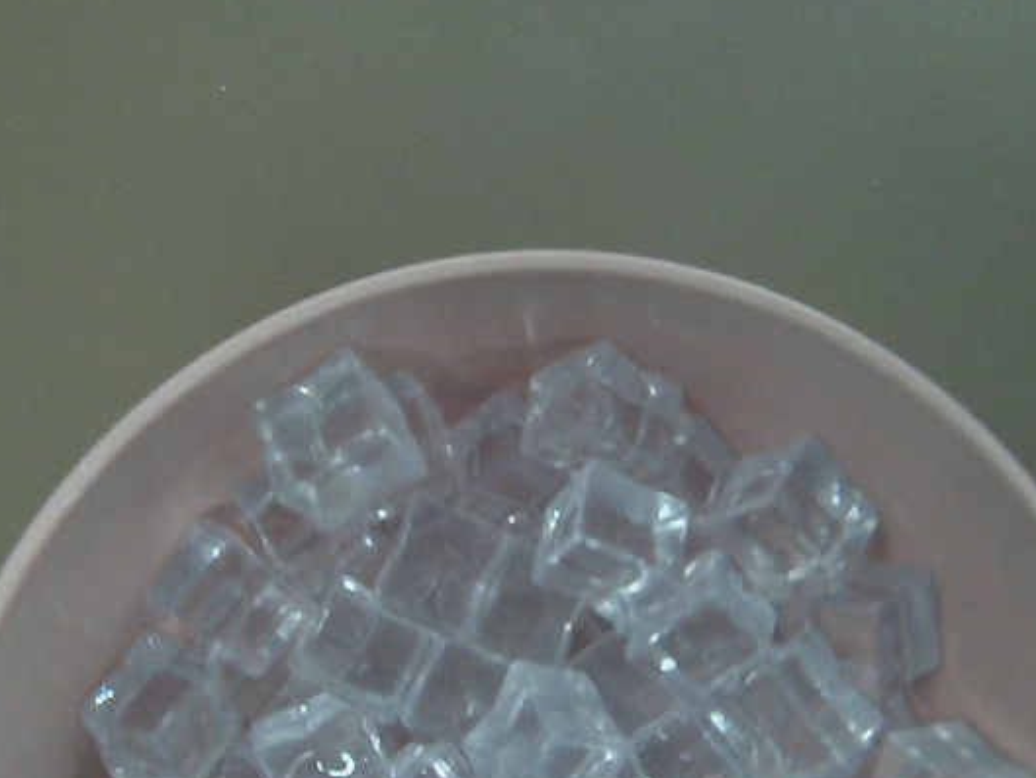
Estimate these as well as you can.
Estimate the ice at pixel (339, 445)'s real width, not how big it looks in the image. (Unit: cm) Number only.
2.8
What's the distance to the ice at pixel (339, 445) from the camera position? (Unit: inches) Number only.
6.9
